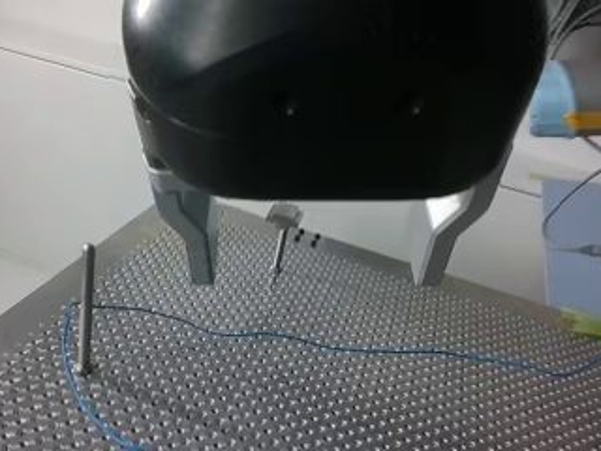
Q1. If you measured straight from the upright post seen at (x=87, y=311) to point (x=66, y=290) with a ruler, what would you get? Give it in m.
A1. 0.172

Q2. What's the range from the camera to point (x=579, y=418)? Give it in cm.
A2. 71.6

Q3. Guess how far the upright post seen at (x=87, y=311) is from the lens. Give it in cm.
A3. 56.9

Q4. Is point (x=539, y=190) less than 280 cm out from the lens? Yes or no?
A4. yes

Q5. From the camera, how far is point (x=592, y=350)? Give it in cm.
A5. 85.8

